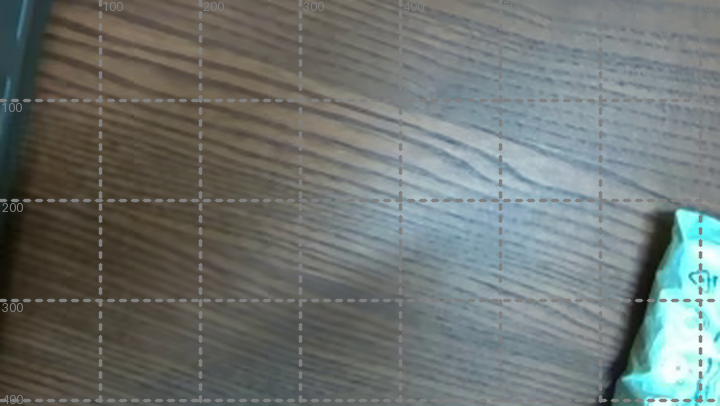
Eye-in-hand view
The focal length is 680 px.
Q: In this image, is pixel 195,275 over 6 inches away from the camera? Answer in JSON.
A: {"answer": true}
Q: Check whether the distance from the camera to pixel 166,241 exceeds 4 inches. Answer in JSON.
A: {"answer": true}
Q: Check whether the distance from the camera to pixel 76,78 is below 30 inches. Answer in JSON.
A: {"answer": true}
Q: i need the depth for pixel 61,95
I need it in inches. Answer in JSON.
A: {"answer_in": 10.3}
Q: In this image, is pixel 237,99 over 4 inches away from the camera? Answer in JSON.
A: {"answer": true}
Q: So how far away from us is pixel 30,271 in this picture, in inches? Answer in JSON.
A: {"answer_in": 10.3}
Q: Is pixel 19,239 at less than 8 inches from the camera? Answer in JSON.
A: {"answer": false}
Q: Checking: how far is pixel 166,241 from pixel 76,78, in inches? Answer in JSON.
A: {"answer_in": 2.7}
